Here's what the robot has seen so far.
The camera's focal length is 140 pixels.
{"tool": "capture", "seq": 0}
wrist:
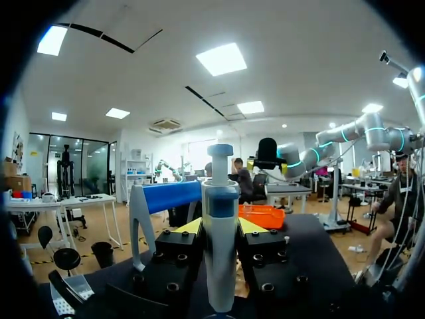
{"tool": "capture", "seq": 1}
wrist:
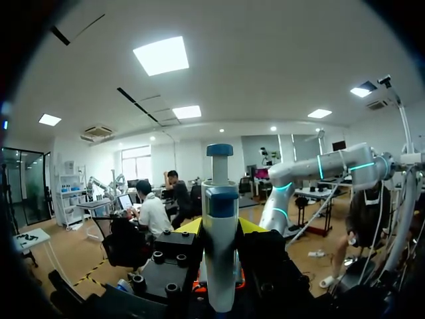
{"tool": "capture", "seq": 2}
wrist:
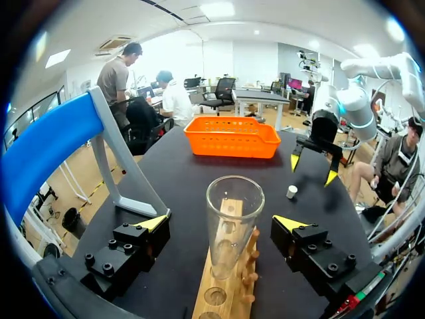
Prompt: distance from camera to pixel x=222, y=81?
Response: 2.45 m.

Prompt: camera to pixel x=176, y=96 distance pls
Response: 1.48 m.

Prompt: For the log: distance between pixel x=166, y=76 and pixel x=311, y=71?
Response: 2.01 m.

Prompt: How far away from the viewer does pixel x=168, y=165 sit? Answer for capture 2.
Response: 0.42 m.

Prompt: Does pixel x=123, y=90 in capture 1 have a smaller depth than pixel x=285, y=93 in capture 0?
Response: Yes.

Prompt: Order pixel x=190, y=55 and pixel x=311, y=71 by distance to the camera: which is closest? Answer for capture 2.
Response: Pixel x=311, y=71.

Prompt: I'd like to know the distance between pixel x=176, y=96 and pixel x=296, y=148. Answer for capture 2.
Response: 1.57 m.

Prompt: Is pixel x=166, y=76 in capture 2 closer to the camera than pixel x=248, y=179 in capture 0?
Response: Yes.

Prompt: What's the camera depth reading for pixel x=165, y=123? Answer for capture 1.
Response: 3.55 m.

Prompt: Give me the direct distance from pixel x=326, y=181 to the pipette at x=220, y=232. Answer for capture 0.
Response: 5.21 m.

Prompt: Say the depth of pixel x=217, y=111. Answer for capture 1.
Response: 3.25 m.

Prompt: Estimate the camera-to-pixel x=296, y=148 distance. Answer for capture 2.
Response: 0.31 m.

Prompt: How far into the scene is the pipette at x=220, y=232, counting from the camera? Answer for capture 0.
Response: 0.09 m.

